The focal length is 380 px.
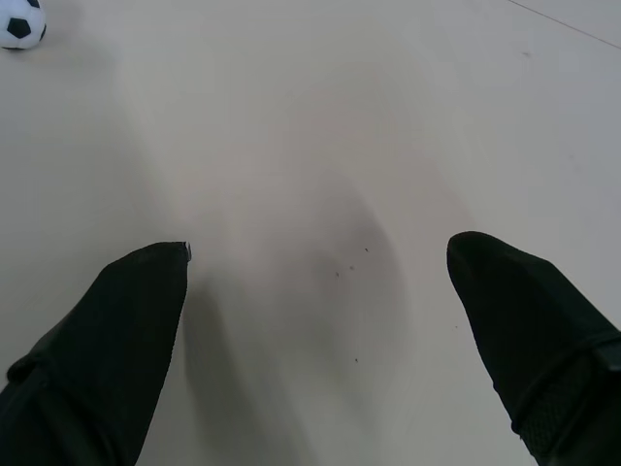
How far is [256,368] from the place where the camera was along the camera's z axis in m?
0.104

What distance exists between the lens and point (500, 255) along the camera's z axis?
0.256 feet

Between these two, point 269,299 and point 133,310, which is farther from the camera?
point 269,299

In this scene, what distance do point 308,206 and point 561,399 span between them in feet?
0.287

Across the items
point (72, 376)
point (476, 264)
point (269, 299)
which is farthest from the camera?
point (269, 299)

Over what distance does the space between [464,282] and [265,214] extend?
6.3 centimetres

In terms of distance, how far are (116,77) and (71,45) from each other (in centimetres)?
2.0

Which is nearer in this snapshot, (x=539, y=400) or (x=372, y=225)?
(x=539, y=400)

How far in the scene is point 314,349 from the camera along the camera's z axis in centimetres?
11.1

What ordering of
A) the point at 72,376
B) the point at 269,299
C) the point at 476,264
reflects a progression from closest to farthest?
1. the point at 72,376
2. the point at 476,264
3. the point at 269,299

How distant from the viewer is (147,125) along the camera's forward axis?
12.9 centimetres

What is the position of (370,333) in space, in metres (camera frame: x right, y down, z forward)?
(0.020, 0.031, 0.117)

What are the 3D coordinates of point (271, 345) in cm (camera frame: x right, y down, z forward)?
(-1.0, 3.2, 10.8)

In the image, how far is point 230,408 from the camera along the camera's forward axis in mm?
97

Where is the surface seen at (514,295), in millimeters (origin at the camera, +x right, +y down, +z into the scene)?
(40, 12, 72)

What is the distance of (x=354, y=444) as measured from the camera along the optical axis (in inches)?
3.93

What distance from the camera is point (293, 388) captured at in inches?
4.09

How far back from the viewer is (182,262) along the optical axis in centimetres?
9.4

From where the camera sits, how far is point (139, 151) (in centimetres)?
12.4

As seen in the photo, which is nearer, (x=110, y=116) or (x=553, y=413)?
(x=553, y=413)

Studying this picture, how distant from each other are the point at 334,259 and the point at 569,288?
0.226 feet

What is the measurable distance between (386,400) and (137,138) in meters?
0.113
